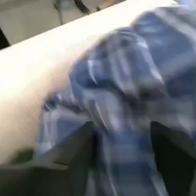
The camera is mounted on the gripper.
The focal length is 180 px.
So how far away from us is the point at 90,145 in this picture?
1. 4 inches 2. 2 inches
1. 4 inches
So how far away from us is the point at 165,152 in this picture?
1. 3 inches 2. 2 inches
1. 3 inches
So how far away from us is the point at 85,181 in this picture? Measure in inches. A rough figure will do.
3 inches
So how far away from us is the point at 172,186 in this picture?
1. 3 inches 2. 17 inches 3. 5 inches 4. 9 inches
1. 3 inches
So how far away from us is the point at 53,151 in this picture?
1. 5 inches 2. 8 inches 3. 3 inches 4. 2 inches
3. 3 inches
